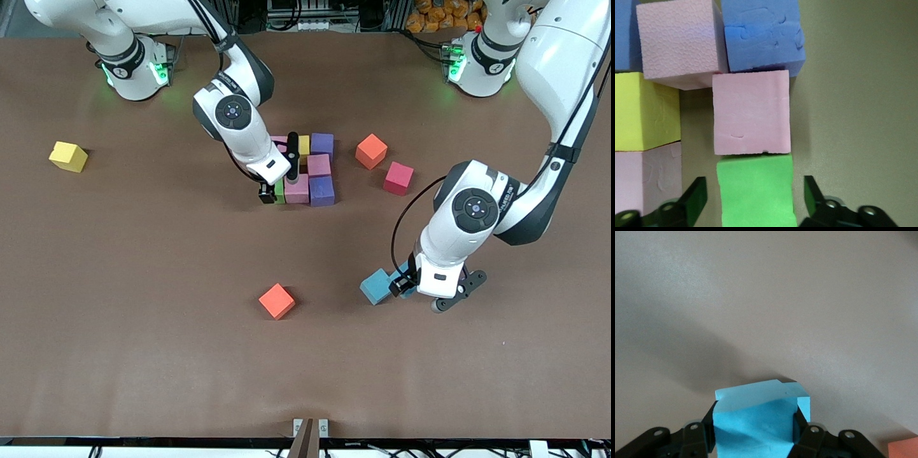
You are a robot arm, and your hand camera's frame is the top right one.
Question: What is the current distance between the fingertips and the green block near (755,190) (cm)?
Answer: 2.5 cm.

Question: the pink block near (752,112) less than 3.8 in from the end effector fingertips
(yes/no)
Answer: Yes.

